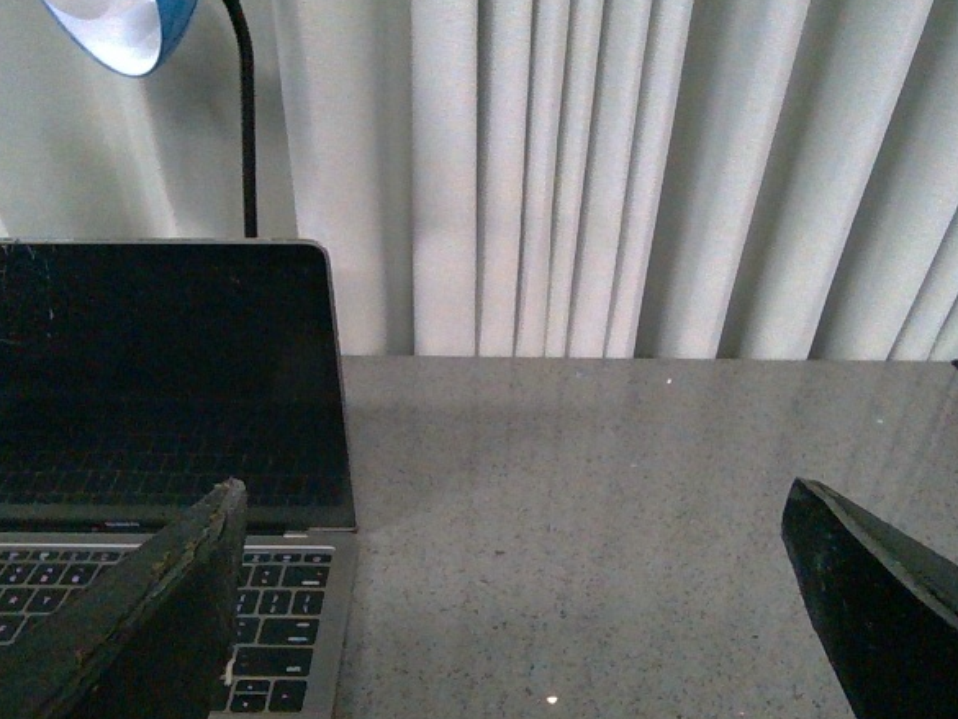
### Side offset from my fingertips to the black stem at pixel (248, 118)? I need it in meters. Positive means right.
-0.153

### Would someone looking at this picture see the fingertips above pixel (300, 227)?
no

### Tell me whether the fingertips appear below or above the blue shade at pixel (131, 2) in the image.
below

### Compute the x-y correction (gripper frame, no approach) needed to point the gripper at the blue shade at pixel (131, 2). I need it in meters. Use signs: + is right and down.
-0.185, -0.059

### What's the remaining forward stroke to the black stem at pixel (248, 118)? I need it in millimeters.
401

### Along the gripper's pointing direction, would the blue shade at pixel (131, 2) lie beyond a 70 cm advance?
no

